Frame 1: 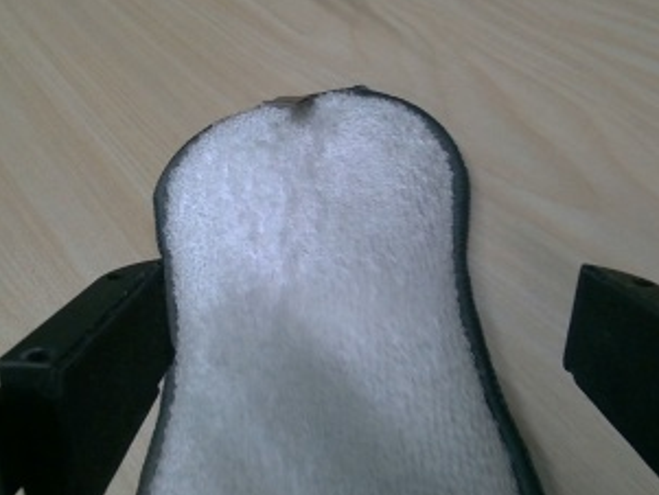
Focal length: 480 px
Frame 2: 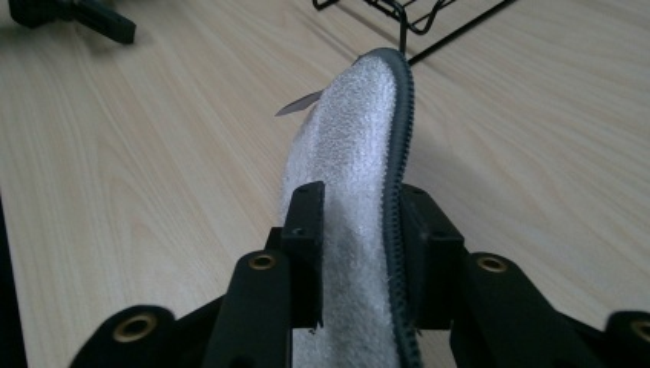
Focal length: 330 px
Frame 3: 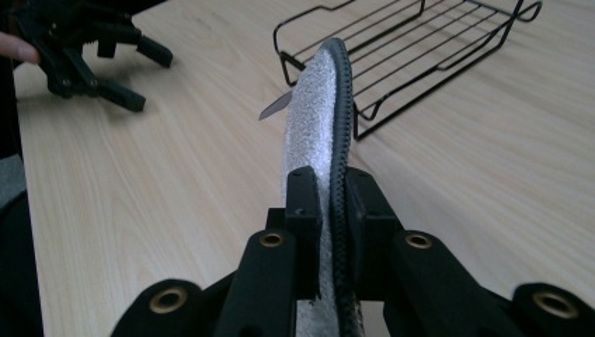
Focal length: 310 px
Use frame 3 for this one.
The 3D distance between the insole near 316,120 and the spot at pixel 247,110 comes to 20.7 centimetres.
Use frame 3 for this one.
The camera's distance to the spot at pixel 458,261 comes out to 6.1 centimetres.
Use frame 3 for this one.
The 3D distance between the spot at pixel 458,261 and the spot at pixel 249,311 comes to 4.2 centimetres.
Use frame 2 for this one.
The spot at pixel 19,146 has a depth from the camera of 24.8 centimetres.
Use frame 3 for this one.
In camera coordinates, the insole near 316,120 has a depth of 11.7 centimetres.
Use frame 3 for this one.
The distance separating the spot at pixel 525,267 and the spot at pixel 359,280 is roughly 16.7 centimetres.
